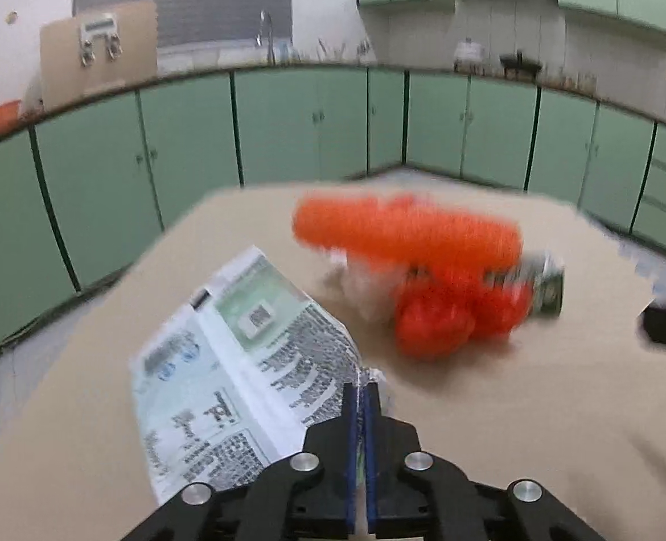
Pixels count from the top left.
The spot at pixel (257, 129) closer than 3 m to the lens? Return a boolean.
True
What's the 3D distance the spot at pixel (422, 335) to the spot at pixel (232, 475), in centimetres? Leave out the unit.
11.9
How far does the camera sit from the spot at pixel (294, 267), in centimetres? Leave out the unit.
30.2
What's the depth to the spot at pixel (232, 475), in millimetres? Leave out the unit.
123
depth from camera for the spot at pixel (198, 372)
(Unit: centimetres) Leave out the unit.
16.9
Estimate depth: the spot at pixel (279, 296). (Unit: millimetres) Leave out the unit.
179
